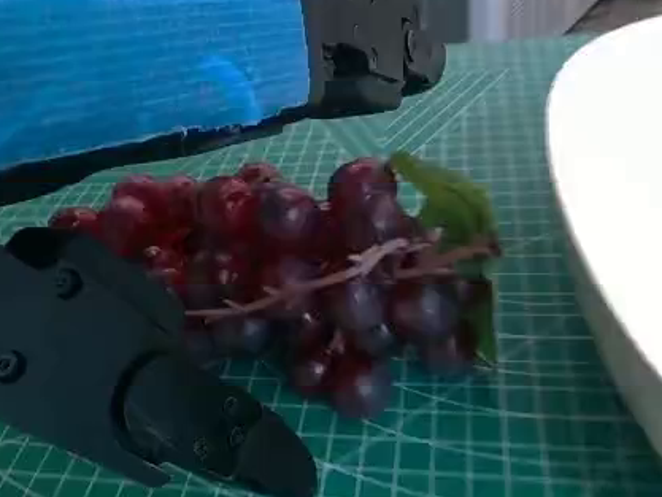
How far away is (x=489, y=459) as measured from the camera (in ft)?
0.54

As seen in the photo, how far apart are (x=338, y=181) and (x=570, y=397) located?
0.09 m

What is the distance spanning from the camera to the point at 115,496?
0.569 feet

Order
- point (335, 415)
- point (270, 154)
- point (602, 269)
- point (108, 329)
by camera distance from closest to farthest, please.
point (108, 329), point (602, 269), point (335, 415), point (270, 154)

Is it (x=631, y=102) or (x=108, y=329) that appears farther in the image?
(x=631, y=102)

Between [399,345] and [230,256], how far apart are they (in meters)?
0.05

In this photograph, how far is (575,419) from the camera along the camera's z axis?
0.563ft

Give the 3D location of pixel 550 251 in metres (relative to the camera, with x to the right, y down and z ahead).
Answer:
(0.079, 0.001, 0.226)

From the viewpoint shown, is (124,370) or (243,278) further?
(243,278)

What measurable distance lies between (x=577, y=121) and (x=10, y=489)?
0.676 ft

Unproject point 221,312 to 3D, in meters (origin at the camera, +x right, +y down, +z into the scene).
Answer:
(-0.029, 0.017, 0.167)

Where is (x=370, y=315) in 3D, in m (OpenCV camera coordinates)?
(0.010, 0.017, 0.162)

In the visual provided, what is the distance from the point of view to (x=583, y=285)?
0.15 m

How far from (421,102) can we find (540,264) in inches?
5.64

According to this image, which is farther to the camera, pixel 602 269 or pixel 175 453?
pixel 602 269

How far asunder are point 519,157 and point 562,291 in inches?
3.47

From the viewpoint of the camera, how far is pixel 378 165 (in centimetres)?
17.7

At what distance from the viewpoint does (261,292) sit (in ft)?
0.56

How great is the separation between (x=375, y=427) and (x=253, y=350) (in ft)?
0.14

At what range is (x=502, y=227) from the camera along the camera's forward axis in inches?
9.47

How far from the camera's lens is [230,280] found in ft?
0.56

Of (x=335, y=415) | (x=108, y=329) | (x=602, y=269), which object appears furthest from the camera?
(x=335, y=415)

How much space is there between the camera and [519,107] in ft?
1.04
